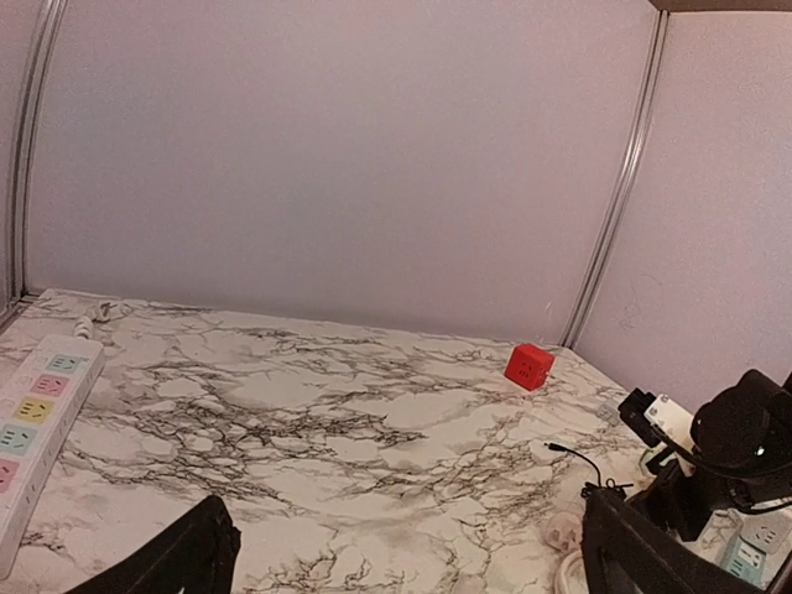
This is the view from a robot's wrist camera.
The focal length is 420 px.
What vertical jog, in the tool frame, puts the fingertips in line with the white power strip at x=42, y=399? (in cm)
down: 10.4 cm

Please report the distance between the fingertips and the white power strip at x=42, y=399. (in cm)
approx. 37.7 cm

